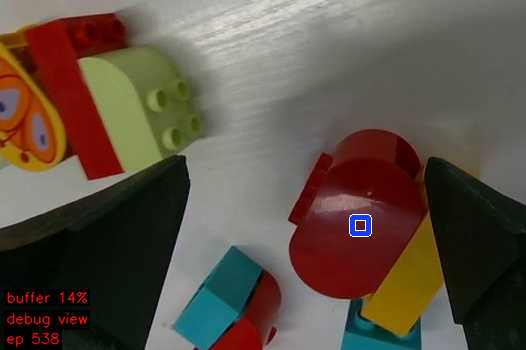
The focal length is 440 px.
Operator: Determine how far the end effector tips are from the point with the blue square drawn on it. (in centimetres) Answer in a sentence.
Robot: The point with the blue square drawn on it is located 2.8cm from the end effector's fingertips.
